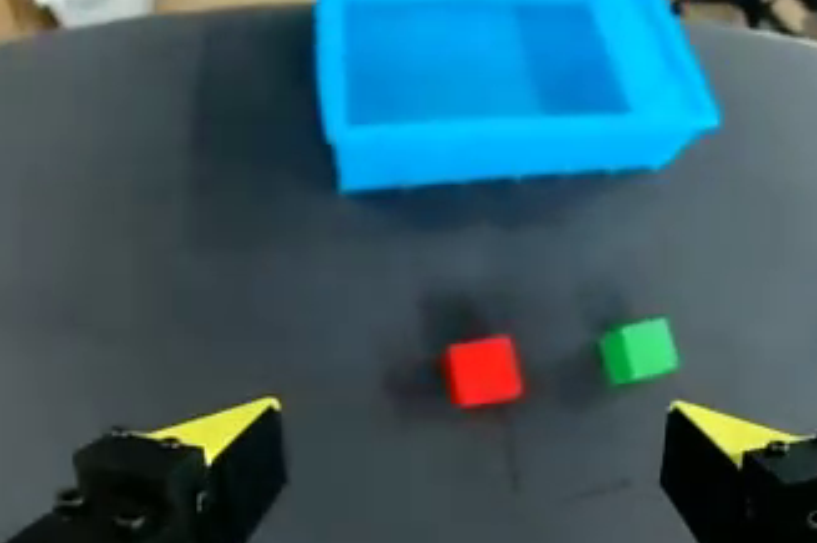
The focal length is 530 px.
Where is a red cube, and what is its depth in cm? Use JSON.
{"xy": [481, 367], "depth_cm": 25.0}
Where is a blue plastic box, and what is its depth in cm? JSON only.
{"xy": [486, 53], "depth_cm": 36.1}
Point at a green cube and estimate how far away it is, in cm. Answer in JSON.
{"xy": [636, 352], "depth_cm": 27.1}
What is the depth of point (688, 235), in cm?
34.4
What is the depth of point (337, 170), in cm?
30.4
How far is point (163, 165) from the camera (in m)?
0.278
